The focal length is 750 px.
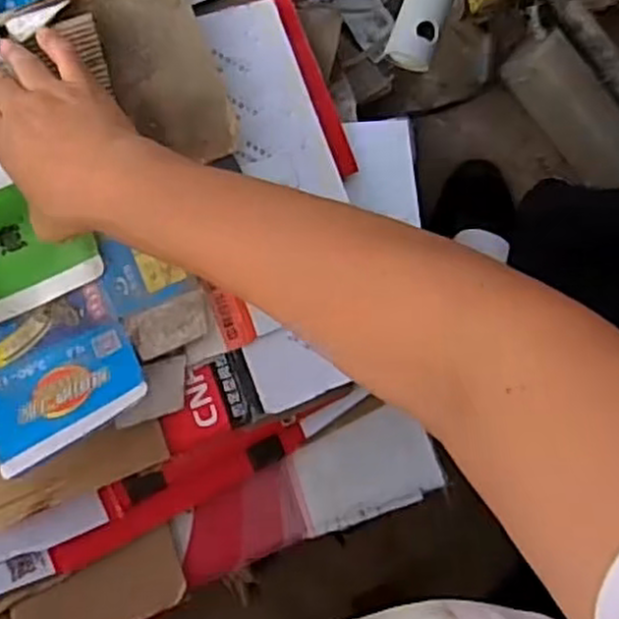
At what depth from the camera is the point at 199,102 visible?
0.548 meters

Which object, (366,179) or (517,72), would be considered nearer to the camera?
(366,179)

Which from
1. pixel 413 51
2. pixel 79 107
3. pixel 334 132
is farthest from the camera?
pixel 334 132

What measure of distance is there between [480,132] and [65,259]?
50.5cm

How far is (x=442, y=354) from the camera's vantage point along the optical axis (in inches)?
12.49

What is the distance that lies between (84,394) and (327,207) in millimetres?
238

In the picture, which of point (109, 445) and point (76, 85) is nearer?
point (76, 85)

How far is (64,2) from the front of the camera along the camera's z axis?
50.8cm

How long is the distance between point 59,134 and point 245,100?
8.07 inches

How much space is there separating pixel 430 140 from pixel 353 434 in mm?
348

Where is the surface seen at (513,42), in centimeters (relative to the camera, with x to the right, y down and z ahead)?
(21.5, -28.5, 77.9)

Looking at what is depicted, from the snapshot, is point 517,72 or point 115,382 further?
point 517,72

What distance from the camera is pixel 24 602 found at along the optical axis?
58.6cm

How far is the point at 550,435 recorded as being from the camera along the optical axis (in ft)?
0.935

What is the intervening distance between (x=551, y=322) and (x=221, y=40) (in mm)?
406

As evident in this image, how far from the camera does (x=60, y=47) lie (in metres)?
0.459

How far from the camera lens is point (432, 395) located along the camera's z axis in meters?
0.328

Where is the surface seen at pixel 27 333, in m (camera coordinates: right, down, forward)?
(-0.199, 0.015, 0.524)

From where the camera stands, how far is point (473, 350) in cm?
30.6

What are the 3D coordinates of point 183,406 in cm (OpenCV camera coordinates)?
(-9.3, 6.7, 55.7)

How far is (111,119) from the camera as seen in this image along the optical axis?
1.413 ft

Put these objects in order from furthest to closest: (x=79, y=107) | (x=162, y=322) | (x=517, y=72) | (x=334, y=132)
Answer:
(x=517, y=72) > (x=334, y=132) > (x=162, y=322) > (x=79, y=107)

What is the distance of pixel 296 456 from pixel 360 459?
0.054m
